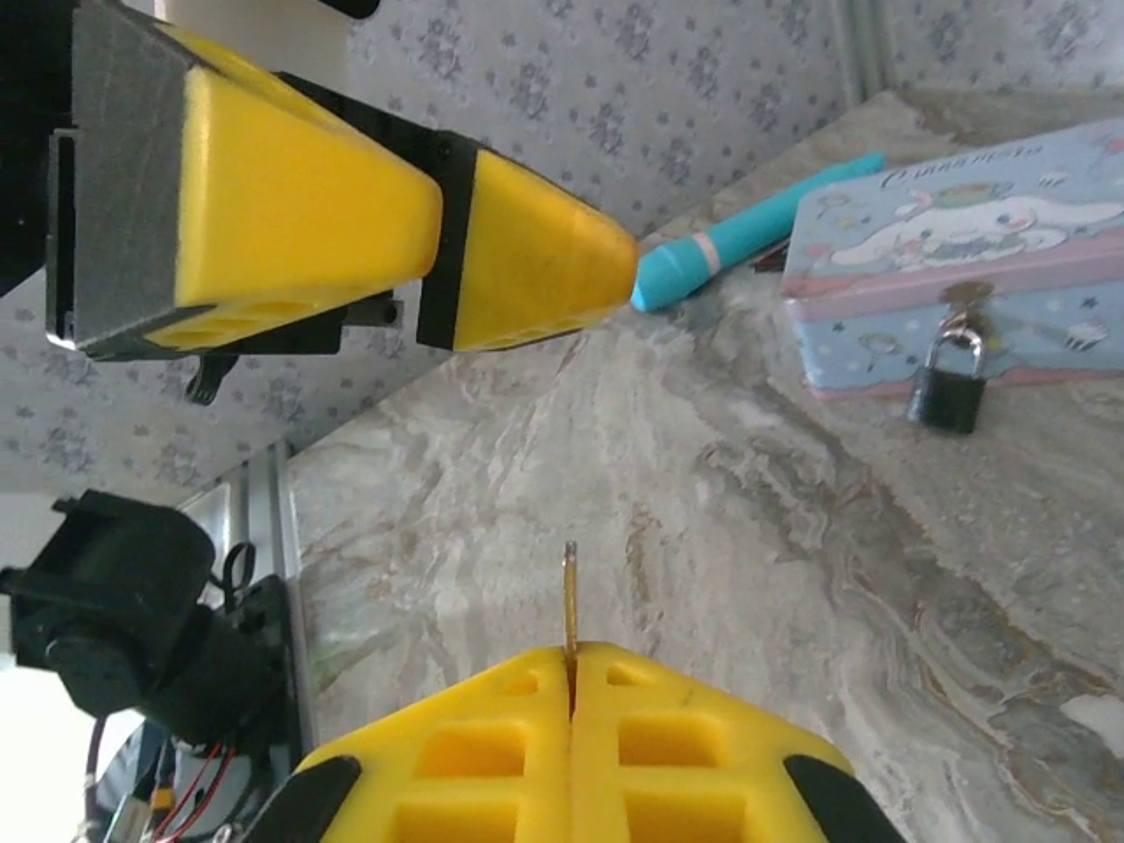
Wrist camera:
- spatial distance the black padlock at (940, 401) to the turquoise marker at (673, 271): 23.8 cm
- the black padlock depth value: 34.6 cm
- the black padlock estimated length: 5.4 cm
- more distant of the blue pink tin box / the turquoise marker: the turquoise marker
